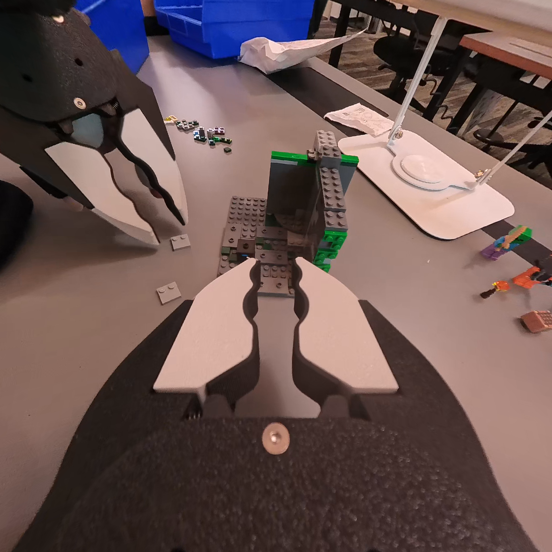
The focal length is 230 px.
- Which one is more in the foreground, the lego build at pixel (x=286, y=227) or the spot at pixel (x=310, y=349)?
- Between the lego build at pixel (x=286, y=227) and the spot at pixel (x=310, y=349), the one more in the foreground is the spot at pixel (x=310, y=349).
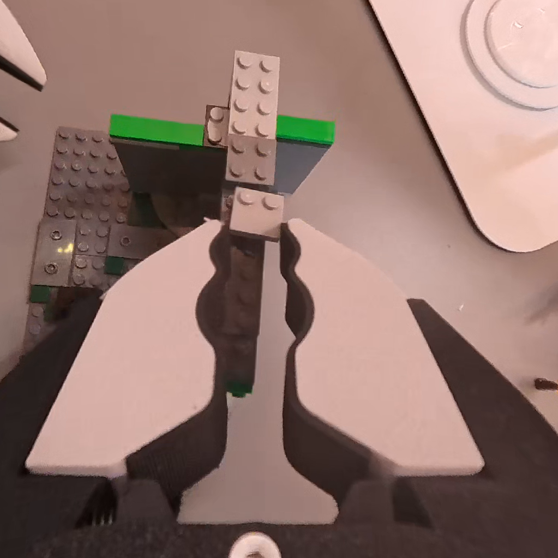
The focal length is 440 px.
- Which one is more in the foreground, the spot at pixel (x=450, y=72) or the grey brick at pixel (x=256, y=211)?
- Between the spot at pixel (x=450, y=72) and the grey brick at pixel (x=256, y=211), the one more in the foreground is the grey brick at pixel (x=256, y=211).
